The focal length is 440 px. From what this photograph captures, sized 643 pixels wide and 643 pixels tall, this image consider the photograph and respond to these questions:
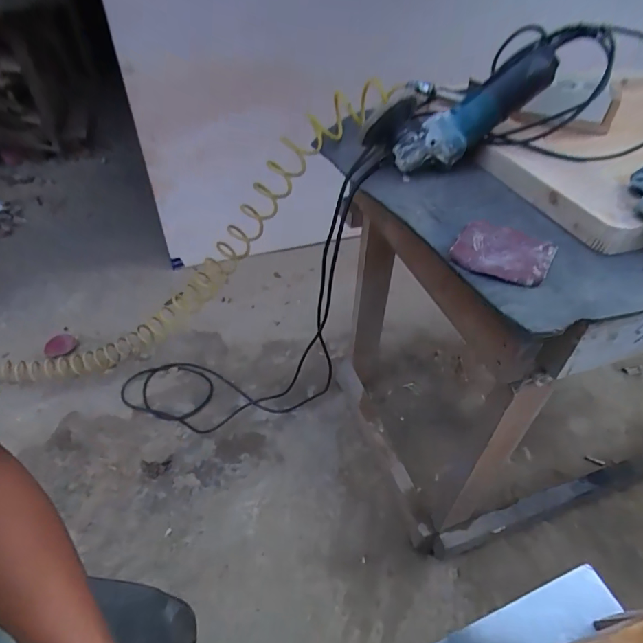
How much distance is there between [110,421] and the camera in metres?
1.362

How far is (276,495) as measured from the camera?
1163 millimetres

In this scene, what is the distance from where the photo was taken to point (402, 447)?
132.4cm

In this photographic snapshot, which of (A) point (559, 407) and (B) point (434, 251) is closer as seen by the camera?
(B) point (434, 251)

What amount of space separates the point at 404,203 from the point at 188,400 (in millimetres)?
1041

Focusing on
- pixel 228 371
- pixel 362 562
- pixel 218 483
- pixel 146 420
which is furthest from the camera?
pixel 228 371

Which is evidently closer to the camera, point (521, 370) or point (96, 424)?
point (521, 370)

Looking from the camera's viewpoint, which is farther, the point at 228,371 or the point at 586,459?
the point at 228,371

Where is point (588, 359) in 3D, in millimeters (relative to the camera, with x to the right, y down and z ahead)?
(313, 45, 511)

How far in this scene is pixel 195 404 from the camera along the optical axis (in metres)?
1.408

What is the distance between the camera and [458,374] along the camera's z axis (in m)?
1.500

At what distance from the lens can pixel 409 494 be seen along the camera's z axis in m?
1.127

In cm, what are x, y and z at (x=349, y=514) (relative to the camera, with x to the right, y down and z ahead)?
(7.2, 49.7, 112.6)

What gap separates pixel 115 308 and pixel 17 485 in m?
1.589

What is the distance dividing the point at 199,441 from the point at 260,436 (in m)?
0.179

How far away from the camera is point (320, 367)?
1.519m

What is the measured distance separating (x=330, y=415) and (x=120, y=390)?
69.5 cm

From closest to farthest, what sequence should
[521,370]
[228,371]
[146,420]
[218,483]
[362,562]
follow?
[521,370] → [362,562] → [218,483] → [146,420] → [228,371]

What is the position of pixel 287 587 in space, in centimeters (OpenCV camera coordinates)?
(-7.8, 60.7, 99.6)

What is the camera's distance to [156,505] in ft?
3.785

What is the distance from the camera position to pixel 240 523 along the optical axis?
1113 millimetres

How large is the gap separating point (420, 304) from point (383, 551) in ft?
2.585

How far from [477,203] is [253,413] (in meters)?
0.974
